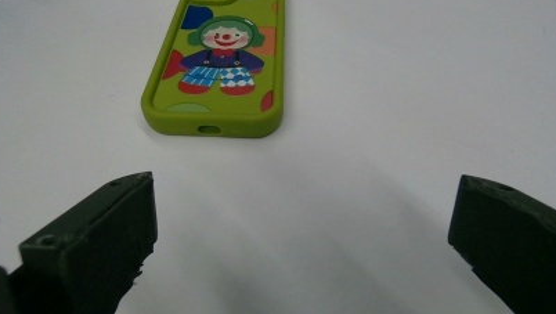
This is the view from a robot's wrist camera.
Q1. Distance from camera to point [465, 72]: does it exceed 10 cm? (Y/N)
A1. Y.

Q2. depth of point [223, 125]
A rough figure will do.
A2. About 15 cm.

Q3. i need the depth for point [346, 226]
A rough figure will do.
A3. About 13 cm.

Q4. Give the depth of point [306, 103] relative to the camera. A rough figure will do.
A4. About 18 cm.

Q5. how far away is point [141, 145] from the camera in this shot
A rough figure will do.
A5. About 16 cm.

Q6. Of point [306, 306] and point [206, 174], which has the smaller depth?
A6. Point [306, 306].

